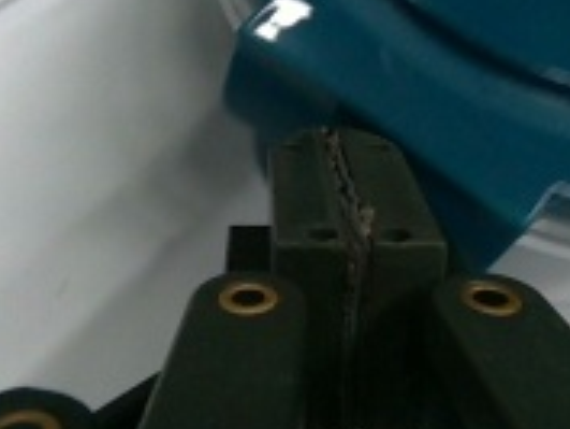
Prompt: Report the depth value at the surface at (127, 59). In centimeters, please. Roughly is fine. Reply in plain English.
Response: Around 18 cm.

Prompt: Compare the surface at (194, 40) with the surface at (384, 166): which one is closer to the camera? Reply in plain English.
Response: Pretty sure it's the surface at (384, 166).

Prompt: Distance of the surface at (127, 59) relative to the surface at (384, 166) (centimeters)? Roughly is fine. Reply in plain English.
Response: I'd say 12 cm.

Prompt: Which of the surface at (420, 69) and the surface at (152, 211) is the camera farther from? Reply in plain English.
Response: Looks like the surface at (152, 211).

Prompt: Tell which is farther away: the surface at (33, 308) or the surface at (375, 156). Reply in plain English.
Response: My answer is the surface at (33, 308).

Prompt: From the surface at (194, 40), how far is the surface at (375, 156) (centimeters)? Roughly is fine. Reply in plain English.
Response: Close to 11 cm.

